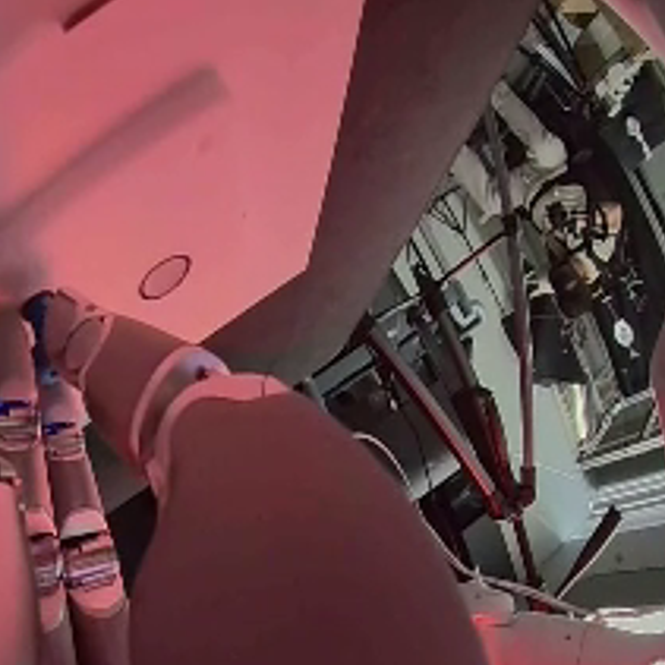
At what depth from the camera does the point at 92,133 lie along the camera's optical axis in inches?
3.44

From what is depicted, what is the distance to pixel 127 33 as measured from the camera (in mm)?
77

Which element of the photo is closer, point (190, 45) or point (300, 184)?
point (190, 45)

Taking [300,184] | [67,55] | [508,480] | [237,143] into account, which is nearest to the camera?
[67,55]

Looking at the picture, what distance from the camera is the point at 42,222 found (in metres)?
0.090

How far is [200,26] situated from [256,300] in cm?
17.7

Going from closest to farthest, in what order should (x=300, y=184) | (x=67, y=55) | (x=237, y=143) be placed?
(x=67, y=55), (x=237, y=143), (x=300, y=184)

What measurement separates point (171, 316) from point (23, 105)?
128 millimetres

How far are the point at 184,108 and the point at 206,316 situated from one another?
12.8cm

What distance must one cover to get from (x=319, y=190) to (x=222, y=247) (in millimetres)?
55

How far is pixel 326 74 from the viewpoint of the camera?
0.141m

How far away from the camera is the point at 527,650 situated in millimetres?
425

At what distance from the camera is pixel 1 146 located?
0.070 meters

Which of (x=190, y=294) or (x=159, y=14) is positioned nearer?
(x=159, y=14)

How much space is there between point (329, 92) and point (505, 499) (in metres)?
0.708

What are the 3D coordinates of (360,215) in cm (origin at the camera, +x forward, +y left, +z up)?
(27.8, -2.0, 5.8)

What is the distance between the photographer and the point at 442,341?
0.830 metres

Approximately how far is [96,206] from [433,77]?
161 mm

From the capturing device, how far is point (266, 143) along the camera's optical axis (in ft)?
0.481

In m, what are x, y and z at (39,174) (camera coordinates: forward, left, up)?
(0.083, 0.064, 0.034)

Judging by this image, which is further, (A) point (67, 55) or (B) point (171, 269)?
(B) point (171, 269)

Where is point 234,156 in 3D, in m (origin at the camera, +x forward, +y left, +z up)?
(0.138, 0.029, 0.047)

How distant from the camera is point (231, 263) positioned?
7.70 inches
